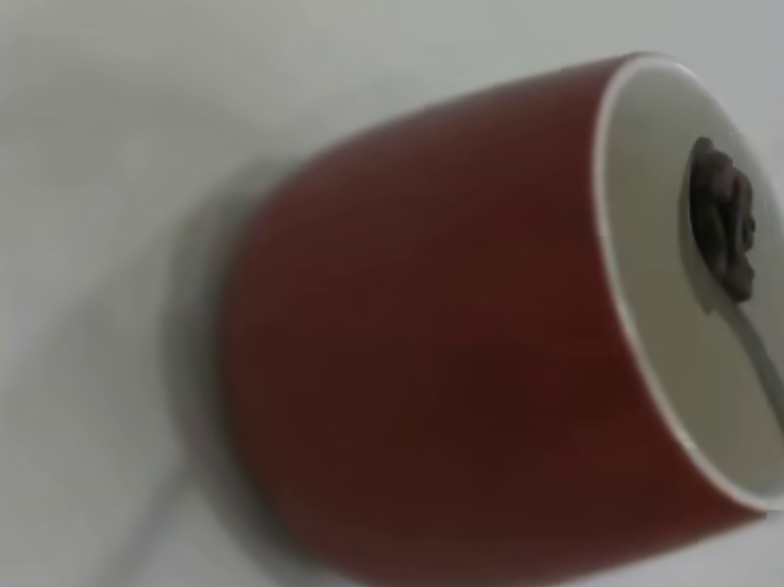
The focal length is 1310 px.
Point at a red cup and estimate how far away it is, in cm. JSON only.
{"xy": [446, 335], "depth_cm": 20.8}
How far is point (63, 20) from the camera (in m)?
0.247
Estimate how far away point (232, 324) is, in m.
0.238
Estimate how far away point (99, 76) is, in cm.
25.0
